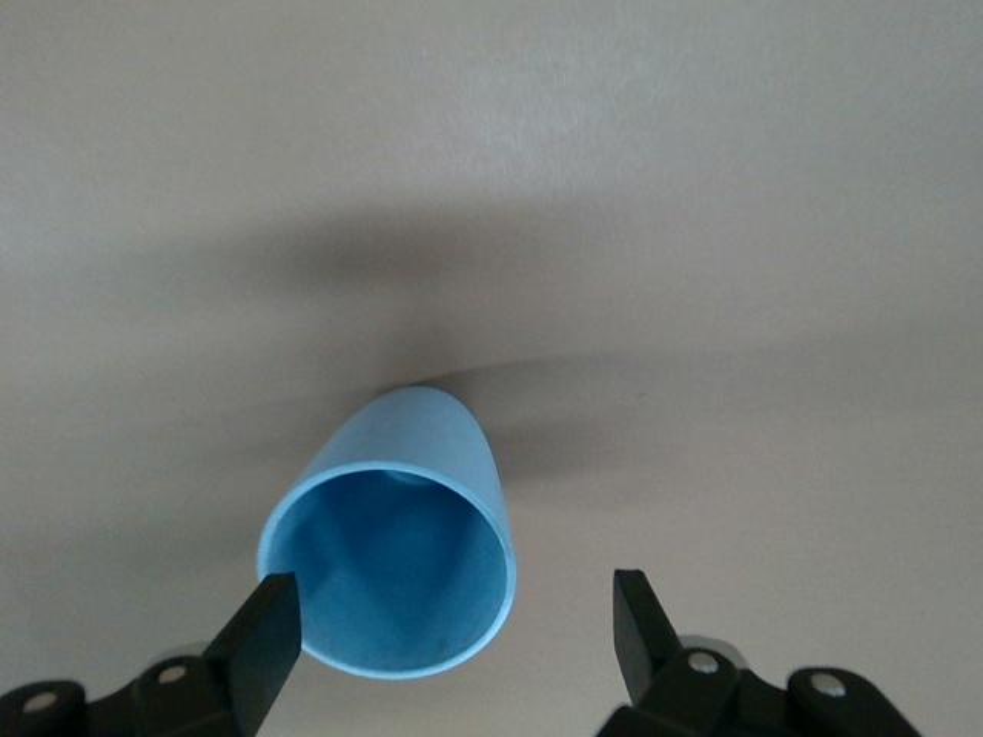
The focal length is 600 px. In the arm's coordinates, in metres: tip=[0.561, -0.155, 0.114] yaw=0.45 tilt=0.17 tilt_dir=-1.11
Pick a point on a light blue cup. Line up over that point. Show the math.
Light blue cup: at (390, 530)
Where the gripper would land: (468, 424)
Error right in the picture ≈ -0.034 m
Error up in the picture ≈ -0.034 m
Picture right, in the arm's axes = (cos(yaw), sin(yaw)) = (cos(0.45), sin(0.45)) = (0.900, 0.435)
Picture up, in the arm's axes = (-sin(yaw), cos(yaw)) = (-0.435, 0.900)
Move = error right · picture right + error up · picture up = -0.034 · (0.900, 0.435) + (-0.034) · (-0.435, 0.900) = (-0.016, -0.045) m
Goal = tip + move = (0.561, -0.155) + (-0.016, -0.045) = (0.545, -0.200) m
Length of the move = √((-0.016)² + (-0.045)²) = 0.048 m
Already lined up (within 0.02 m)? 0.048 ≥ 0.02, so no
